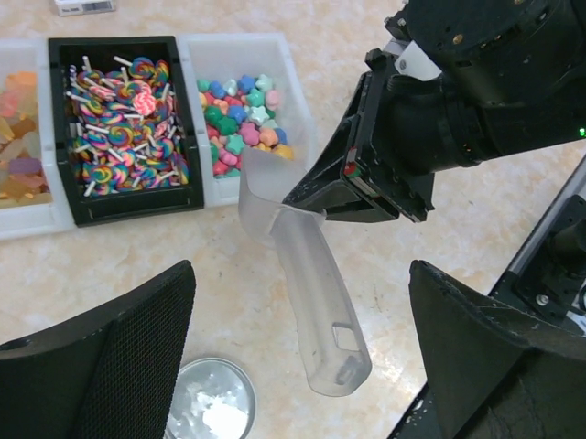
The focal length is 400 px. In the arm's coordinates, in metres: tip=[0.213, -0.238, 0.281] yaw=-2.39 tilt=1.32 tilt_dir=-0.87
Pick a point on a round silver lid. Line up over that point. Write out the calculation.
Round silver lid: at (213, 400)
Spot straight below the gripper: (243, 355)
Gap right in the image: about -0.026 m
Gap up in the image: about -0.040 m
Image right, in the arm's axes = (cos(yaw), sin(yaw)) = (cos(-2.39), sin(-2.39)) = (-0.731, -0.683)
Image up, in the arm's axes = (-sin(yaw), cos(yaw)) = (0.683, -0.731)
Move = gap right * image right + gap up * image up = -0.026 * (-0.731, -0.683) + (-0.040) * (0.683, -0.731) = (-0.008, 0.047) m
Target = tip + move = (0.213, -0.238) + (-0.008, 0.047) = (0.205, -0.191) m
Distance to move = sqrt((-0.008)^2 + 0.047^2) = 0.048 m
Lined up already (within 0.02 m)? 0.048 >= 0.02, so no
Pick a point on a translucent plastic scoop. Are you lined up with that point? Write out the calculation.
Translucent plastic scoop: at (280, 226)
Spot straight below the gripper: (243, 355)
Gap right in the image: about 0.006 m
Gap up in the image: about 0.062 m
Image right, in the arm's axes = (cos(yaw), sin(yaw)) = (cos(-2.39), sin(-2.39)) = (-0.731, -0.683)
Image up, in the arm's axes = (-sin(yaw), cos(yaw)) = (0.683, -0.731)
Move = gap right * image right + gap up * image up = 0.006 * (-0.731, -0.683) + 0.062 * (0.683, -0.731) = (0.038, -0.049) m
Target = tip + move = (0.213, -0.238) + (0.038, -0.049) = (0.251, -0.287) m
Distance to move = sqrt(0.038^2 + (-0.049)^2) = 0.062 m
Lined up (within 0.02 m)? 0.062 >= 0.02, so no
